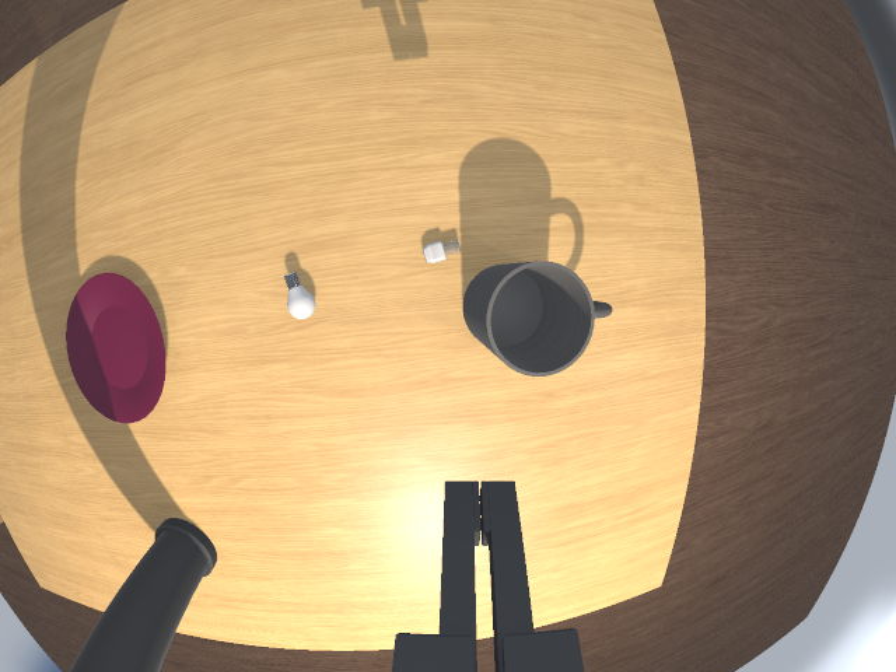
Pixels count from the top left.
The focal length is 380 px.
the plate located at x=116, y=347 horizontal side vs hand = left
the plug vert. offset from the gripper axis, wrist cam (cm) = 2.7 up
remaining stroke from fingertips to the bulb (cm) = 20.3
side shift to align with the bulb (cm) = 14.8 left
